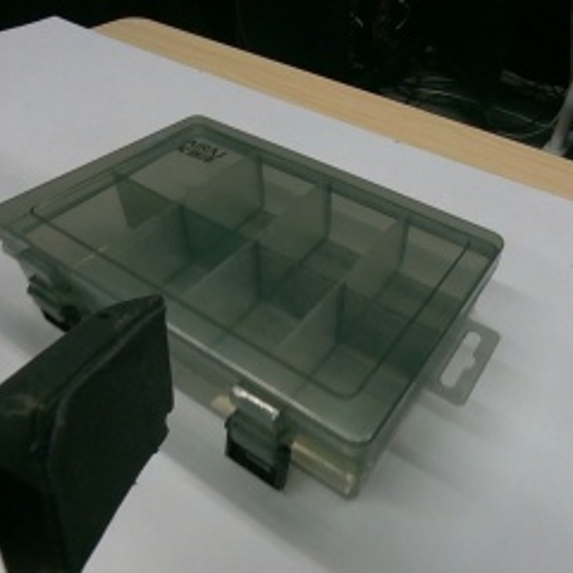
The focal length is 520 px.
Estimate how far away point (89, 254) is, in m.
0.216
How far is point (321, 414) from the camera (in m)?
0.170
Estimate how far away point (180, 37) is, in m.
0.563
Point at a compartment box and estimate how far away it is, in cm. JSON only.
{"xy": [318, 278], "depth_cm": 23.0}
